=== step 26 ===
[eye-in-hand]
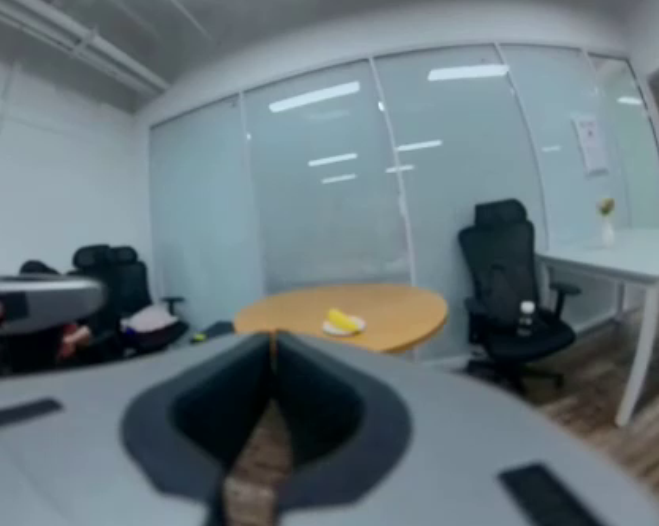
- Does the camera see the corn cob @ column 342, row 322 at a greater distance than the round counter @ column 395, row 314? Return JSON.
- {"value": false}
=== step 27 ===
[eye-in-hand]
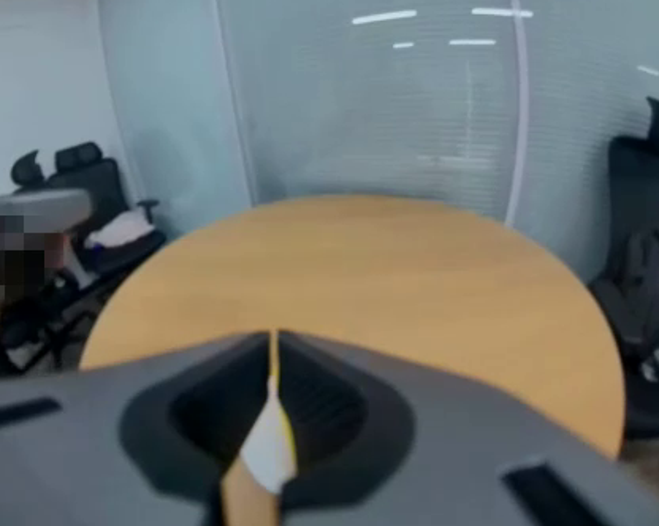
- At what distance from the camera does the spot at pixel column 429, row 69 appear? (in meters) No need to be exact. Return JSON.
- {"value_m": 0.6}
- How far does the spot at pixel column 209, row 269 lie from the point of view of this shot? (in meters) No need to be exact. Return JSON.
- {"value_m": 0.5}
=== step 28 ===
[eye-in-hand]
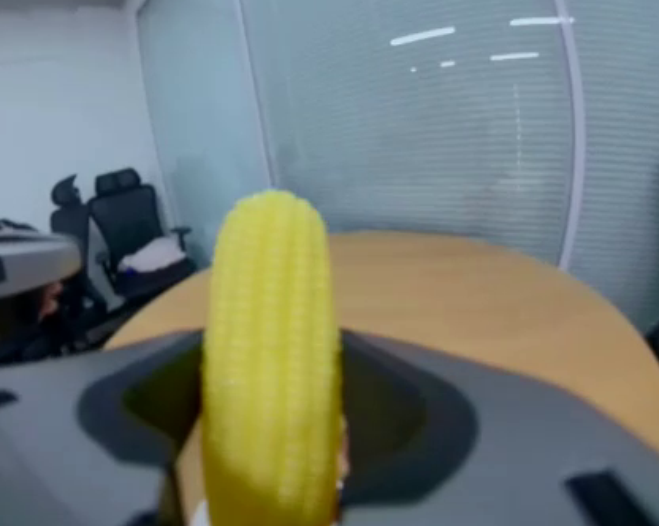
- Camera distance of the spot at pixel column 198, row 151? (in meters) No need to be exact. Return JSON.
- {"value_m": 1.1}
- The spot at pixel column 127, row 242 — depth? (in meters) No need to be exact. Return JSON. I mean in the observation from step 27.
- {"value_m": 1.2}
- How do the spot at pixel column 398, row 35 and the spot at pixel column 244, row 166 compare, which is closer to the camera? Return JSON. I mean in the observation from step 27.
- {"value": "spot at pixel column 398, row 35"}
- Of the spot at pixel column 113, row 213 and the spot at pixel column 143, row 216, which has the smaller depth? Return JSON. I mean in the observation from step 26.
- {"value": "spot at pixel column 113, row 213"}
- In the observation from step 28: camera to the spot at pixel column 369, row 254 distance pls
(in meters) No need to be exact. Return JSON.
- {"value_m": 0.7}
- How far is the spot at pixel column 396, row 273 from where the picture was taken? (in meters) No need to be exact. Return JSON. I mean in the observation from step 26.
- {"value_m": 1.7}
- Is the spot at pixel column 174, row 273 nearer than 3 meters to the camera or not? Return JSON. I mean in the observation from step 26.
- {"value": true}
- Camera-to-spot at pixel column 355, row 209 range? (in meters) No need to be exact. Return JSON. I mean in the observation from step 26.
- {"value_m": 1.6}
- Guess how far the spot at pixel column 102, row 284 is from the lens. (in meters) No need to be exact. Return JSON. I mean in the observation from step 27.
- {"value_m": 1.0}
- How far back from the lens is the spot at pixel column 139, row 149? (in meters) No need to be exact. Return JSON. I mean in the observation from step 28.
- {"value_m": 1.3}
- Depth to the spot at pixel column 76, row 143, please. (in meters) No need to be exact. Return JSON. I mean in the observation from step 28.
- {"value_m": 0.9}
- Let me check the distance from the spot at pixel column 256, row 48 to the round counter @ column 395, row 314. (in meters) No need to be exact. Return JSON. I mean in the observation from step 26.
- {"value_m": 2.3}
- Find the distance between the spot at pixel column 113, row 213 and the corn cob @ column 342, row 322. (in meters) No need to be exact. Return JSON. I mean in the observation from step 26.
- {"value_m": 2.2}
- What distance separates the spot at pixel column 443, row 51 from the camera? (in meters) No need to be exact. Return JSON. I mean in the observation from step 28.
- {"value_m": 0.5}
